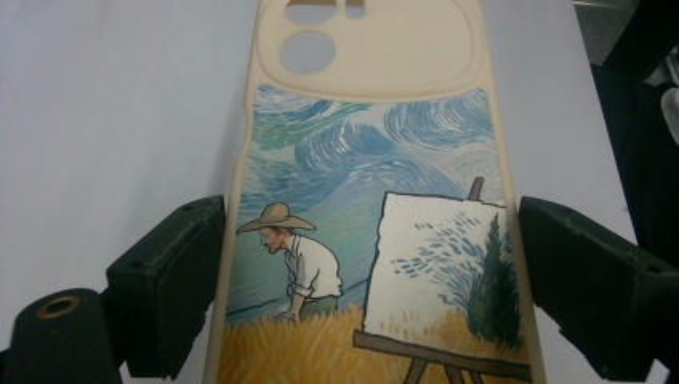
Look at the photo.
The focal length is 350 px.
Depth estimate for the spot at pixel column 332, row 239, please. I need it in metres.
0.085

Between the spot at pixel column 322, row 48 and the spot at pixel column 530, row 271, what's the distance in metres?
0.086

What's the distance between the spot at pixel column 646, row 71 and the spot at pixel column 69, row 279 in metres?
0.641

